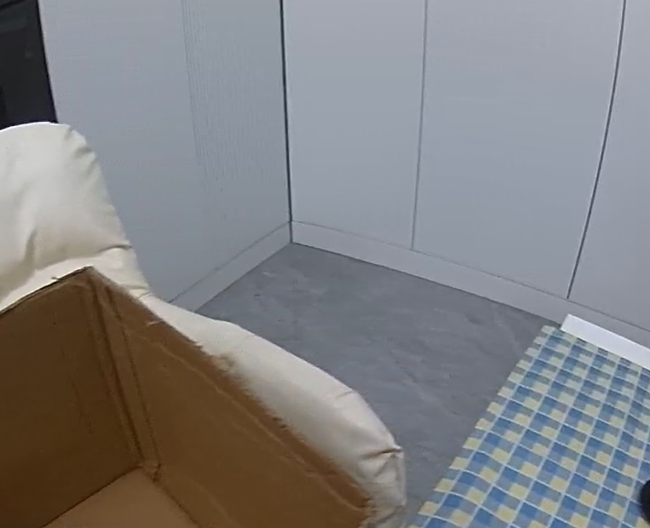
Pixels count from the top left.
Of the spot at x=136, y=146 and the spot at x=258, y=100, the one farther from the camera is the spot at x=258, y=100.
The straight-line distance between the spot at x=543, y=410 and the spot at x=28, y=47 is 0.998m.
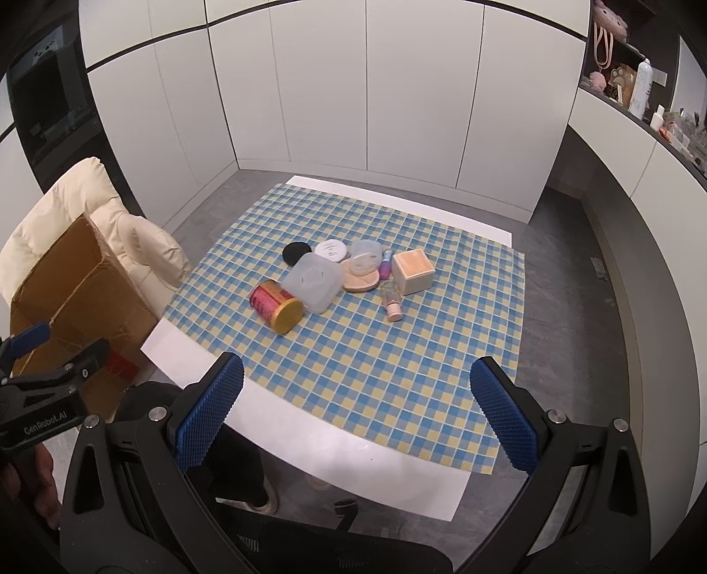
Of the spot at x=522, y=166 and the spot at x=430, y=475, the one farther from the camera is the spot at x=522, y=166.
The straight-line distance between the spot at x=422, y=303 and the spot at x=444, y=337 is 0.067m.
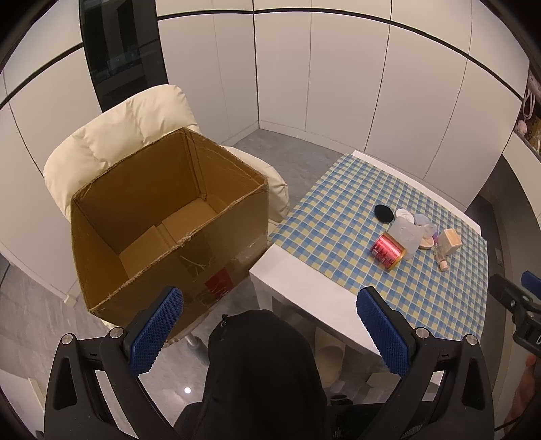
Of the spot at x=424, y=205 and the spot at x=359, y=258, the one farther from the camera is the spot at x=424, y=205.
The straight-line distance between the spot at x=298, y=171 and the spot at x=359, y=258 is 0.981m.
